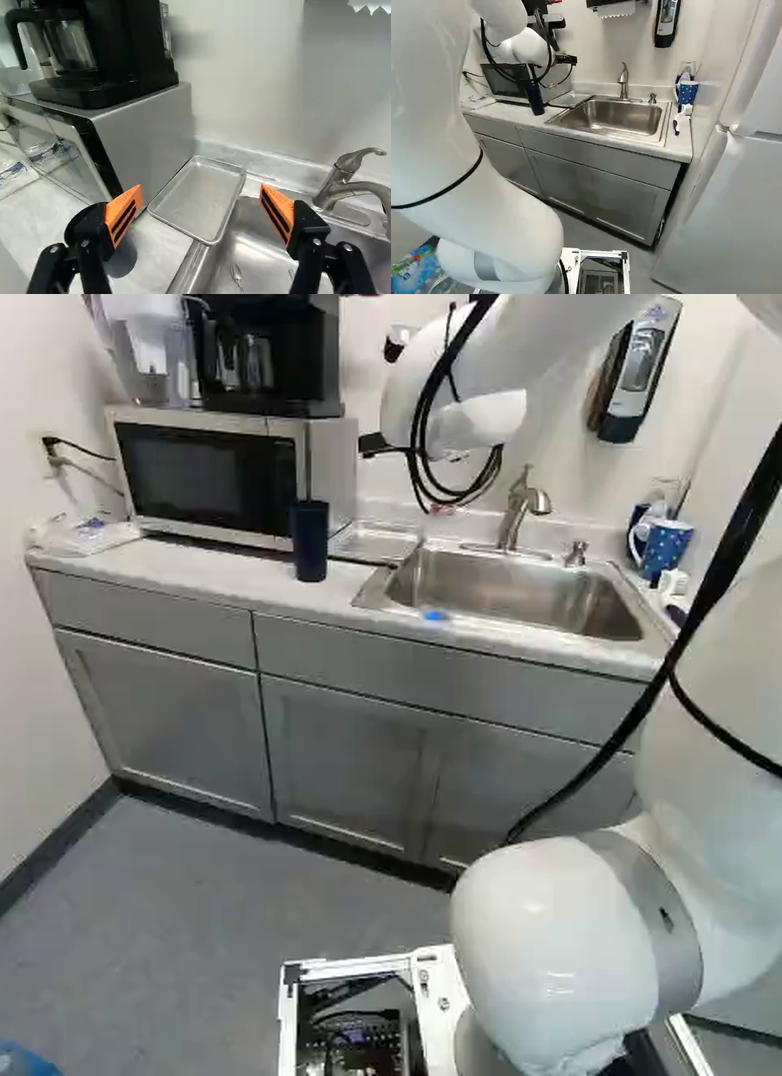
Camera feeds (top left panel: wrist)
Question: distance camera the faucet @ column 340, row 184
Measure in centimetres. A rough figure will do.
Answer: about 36 cm

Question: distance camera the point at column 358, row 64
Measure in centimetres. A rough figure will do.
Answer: about 34 cm

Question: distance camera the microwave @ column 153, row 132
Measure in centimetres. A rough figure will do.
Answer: about 39 cm

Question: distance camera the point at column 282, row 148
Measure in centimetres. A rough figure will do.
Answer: about 52 cm

